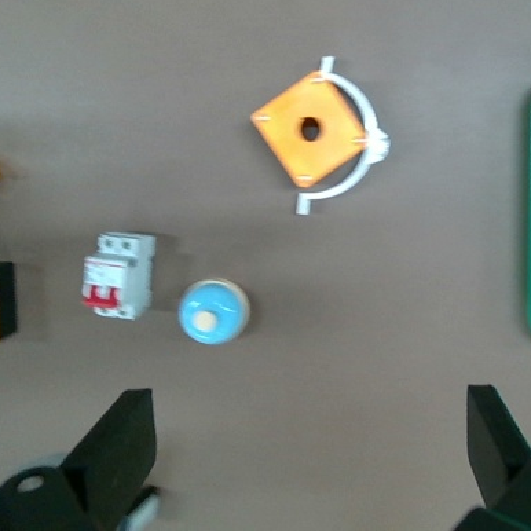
Sliding the breaker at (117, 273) straight sideways out of the frame, which way is the shorter trip, right or left?
Answer:
left
As a diptych made by cutting this image in two, which panel omits the breaker, right or left?
Answer:
right
